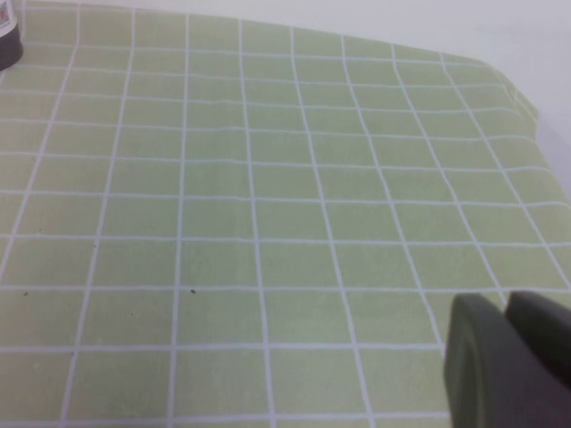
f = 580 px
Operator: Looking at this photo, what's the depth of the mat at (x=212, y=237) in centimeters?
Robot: ~36.9cm
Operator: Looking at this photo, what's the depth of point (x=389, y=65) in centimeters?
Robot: ~54.9cm
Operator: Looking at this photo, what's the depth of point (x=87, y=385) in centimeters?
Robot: ~28.2cm
